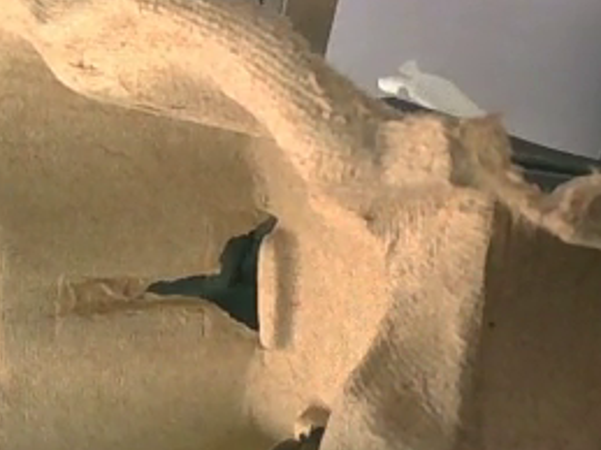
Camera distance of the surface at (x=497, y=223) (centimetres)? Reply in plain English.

From the viewpoint of this photo, the surface at (x=497, y=223) is 7.6 centimeters away.

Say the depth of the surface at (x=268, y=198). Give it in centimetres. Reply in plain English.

The z-distance from the camera to the surface at (x=268, y=198) is 14.1 centimeters.

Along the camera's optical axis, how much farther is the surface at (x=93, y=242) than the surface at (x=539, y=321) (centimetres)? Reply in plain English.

Depth-wise, the surface at (x=93, y=242) exceeds the surface at (x=539, y=321) by 6.1 centimeters.

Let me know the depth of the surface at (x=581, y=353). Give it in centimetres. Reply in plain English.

From the viewpoint of this photo, the surface at (x=581, y=353) is 8.2 centimeters away.

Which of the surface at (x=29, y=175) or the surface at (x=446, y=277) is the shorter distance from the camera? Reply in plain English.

Of the two, the surface at (x=29, y=175) and the surface at (x=446, y=277), the one nearest the camera is the surface at (x=446, y=277).

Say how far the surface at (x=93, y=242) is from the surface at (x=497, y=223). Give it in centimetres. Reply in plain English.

As the crow flies, the surface at (x=93, y=242) to the surface at (x=497, y=223) is 8.0 centimeters.

